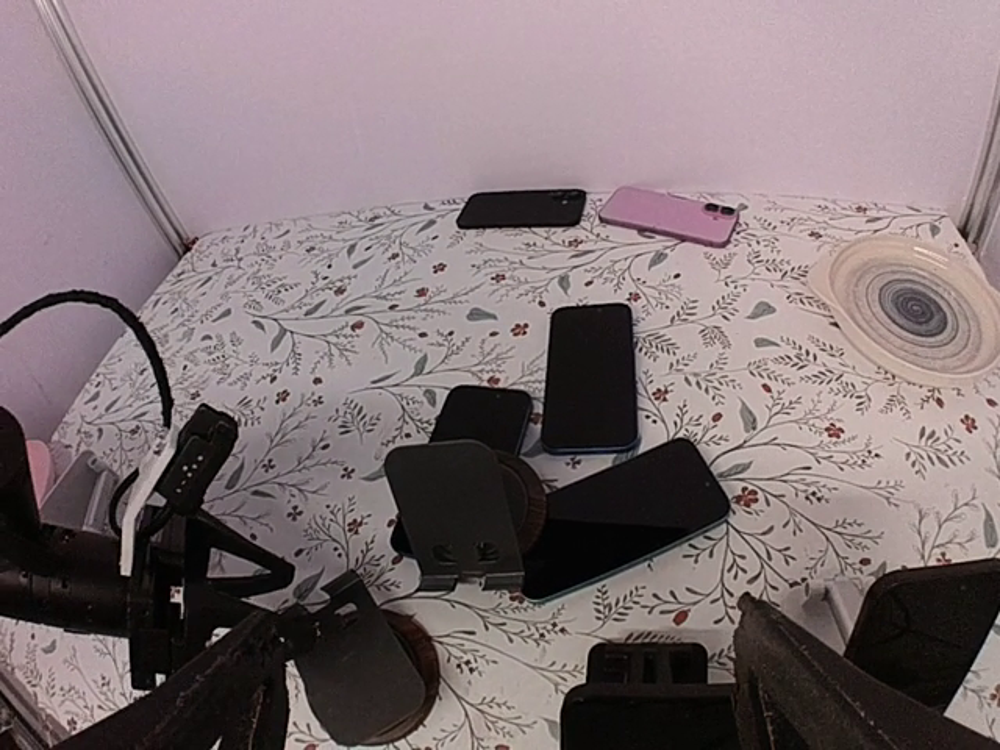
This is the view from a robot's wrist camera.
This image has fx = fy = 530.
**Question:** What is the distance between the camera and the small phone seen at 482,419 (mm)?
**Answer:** 402 mm from the camera.

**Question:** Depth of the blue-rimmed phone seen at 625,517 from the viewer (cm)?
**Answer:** It's 32.6 cm away.

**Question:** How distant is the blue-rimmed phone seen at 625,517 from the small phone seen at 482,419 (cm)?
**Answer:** Just about 13.4 cm.

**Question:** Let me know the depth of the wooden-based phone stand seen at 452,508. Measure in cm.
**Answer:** The camera is 30.1 cm from the wooden-based phone stand seen at 452,508.

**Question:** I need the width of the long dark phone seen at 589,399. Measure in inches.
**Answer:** 2.7 in, roughly.

